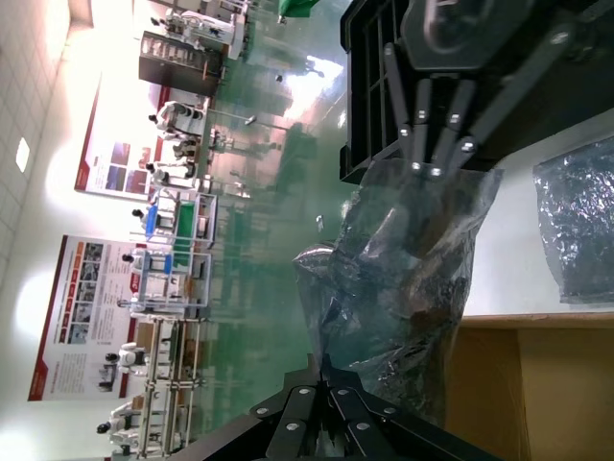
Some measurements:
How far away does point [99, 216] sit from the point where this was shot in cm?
roughly 675 centimeters
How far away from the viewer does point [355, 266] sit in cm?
roughly 18 centimeters
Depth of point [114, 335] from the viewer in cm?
roughly 641 centimeters
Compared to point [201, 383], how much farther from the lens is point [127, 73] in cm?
roughly 143 centimeters
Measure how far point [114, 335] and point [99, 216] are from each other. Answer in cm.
roughly 213 centimeters
